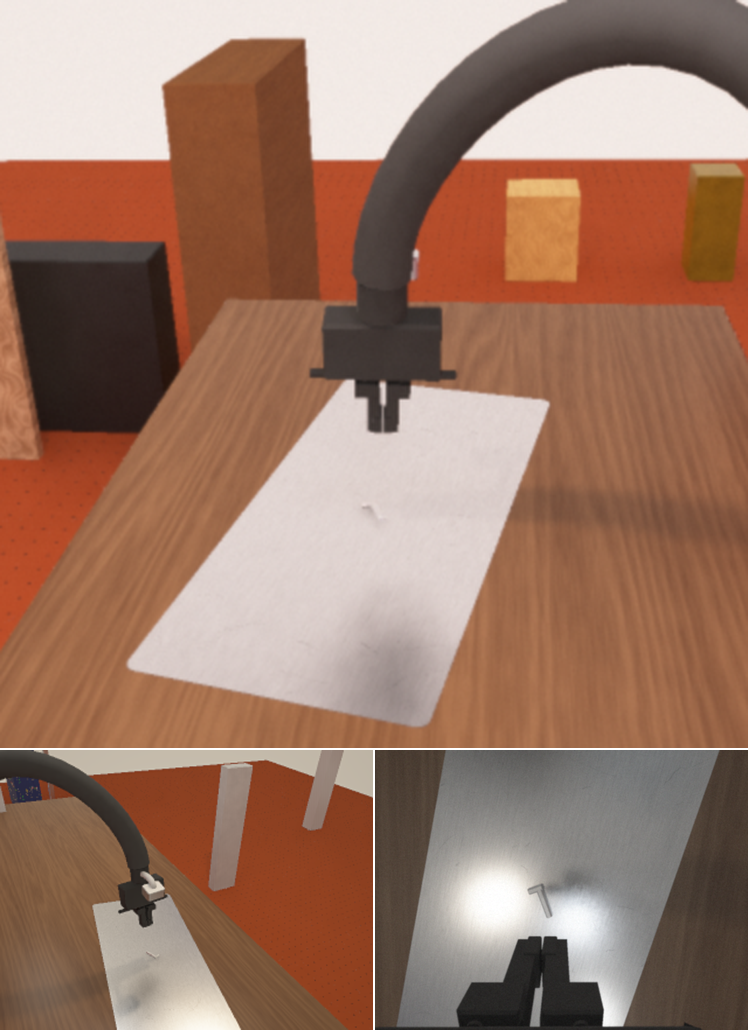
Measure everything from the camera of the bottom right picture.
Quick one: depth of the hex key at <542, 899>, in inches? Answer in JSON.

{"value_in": 9.1}

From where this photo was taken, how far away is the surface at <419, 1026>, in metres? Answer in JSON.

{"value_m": 0.261}

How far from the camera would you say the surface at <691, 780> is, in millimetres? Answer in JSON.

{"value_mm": 217}

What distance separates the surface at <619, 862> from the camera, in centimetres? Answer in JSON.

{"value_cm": 22.9}

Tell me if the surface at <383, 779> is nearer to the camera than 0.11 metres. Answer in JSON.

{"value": false}

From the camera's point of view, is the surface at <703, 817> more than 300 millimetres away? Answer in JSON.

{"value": false}

